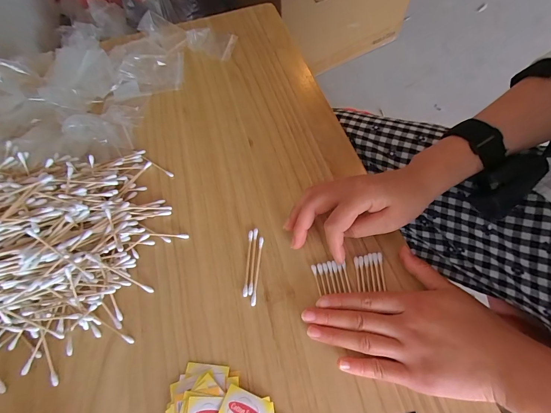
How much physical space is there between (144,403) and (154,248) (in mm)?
144

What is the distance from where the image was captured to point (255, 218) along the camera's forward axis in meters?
0.332

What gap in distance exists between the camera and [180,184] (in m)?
0.362

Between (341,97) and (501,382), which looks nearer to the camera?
(501,382)

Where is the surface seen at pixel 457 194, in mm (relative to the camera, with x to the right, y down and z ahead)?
(209, -13, 334)

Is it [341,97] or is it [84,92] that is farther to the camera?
[341,97]

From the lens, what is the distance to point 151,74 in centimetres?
46.5

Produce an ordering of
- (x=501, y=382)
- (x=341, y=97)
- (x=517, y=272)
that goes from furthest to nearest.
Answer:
1. (x=341, y=97)
2. (x=517, y=272)
3. (x=501, y=382)

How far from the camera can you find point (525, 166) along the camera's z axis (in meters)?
0.273

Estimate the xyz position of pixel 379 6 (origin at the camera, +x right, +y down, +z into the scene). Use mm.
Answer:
(448, -861, 1249)

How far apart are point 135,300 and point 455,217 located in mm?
362

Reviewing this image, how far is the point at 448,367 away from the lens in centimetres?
22.8

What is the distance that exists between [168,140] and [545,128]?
42.4cm

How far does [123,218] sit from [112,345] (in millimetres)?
128

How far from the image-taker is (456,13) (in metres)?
1.598

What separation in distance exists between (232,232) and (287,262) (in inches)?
2.72

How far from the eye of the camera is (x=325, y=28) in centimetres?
114.5

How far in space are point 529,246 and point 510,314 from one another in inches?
4.22

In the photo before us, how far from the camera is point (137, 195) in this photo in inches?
14.05

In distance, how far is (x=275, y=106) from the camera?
1.398 ft

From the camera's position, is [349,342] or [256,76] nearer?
[349,342]

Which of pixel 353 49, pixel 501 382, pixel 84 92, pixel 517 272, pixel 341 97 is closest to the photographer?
pixel 501 382

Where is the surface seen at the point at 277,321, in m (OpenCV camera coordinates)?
(0.002, 0.110, 0.278)
